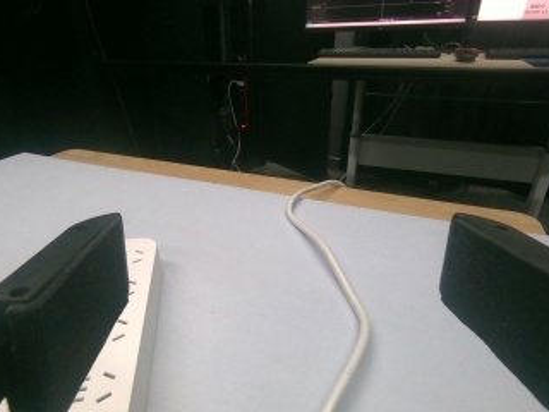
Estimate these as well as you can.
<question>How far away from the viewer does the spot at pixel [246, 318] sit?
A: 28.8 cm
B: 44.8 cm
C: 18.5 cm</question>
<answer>A</answer>
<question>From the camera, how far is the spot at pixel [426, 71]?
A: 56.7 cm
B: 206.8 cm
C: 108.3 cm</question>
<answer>C</answer>
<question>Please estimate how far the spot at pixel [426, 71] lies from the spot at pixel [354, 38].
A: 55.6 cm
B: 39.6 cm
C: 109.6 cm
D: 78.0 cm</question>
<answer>D</answer>
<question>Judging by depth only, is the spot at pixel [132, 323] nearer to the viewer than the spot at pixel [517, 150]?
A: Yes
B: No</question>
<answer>A</answer>
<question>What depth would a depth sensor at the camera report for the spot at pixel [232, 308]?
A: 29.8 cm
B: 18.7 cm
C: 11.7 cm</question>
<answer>A</answer>
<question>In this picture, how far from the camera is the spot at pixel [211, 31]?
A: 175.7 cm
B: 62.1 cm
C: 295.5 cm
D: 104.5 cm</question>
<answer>A</answer>
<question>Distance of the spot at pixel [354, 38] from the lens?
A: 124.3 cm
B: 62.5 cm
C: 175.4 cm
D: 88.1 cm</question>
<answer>C</answer>
